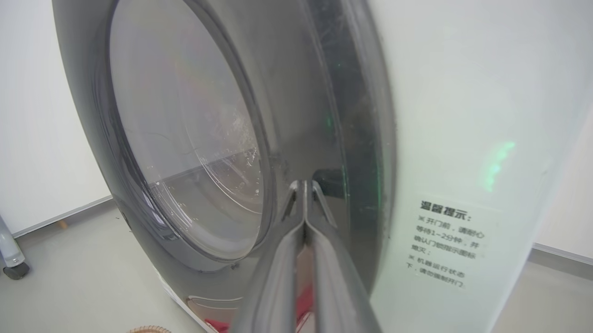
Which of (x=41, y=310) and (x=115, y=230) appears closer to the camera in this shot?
(x=41, y=310)

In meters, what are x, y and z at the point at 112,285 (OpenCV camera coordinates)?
(-0.488, 0.325, 0.602)

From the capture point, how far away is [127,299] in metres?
0.569

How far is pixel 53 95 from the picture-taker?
0.741m

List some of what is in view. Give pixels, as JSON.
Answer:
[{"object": "white notice", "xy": [444, 243]}]

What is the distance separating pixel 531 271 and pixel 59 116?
5.268 ft

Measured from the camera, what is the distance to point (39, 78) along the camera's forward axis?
0.701 metres

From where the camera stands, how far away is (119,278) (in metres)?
0.626

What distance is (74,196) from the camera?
84.0cm

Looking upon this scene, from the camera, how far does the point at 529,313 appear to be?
1.700ft

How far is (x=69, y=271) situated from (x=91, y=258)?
6.0 centimetres

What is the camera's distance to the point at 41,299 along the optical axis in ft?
1.798

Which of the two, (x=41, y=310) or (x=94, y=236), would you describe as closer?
(x=41, y=310)

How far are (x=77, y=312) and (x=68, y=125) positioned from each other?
24.82 inches

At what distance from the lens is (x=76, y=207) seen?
2.804 ft

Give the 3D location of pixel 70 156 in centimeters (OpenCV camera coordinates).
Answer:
(-81.2, -3.4, 80.8)

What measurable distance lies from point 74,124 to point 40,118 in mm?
92
